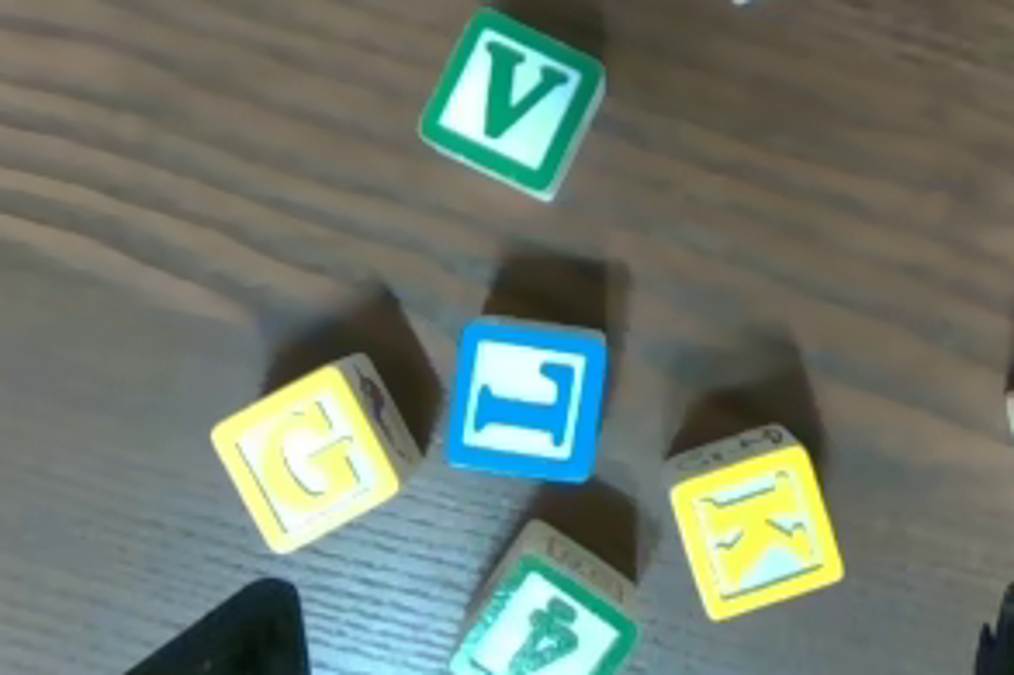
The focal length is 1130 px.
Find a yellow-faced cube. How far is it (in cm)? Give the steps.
Position in the image: (320, 451)
Edges: (243, 494), (395, 411)
Apparent size = sqrt((395 - 243)^2 + (494 - 411)^2) = 173 px
True size ≈ 3.5 cm
Depth = focal length * true size / apparent size = 1130 * 3.5 / 173 = 22.9 cm
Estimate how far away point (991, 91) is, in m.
0.267
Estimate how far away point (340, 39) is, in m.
0.262
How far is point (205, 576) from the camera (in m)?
0.260
